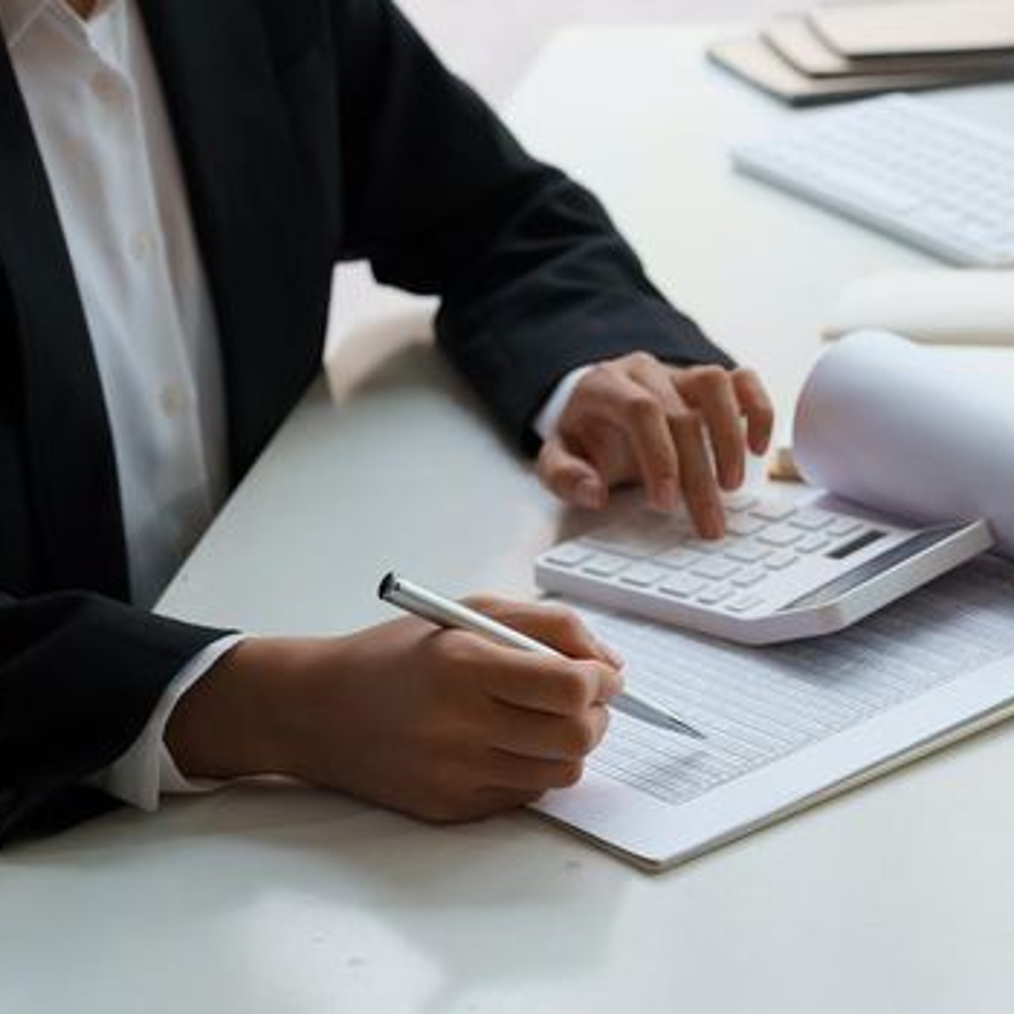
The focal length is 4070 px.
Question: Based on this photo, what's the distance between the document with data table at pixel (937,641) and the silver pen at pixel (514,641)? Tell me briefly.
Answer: Estimated: 16 cm.

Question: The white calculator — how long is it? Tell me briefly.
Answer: Looks like 16 cm.

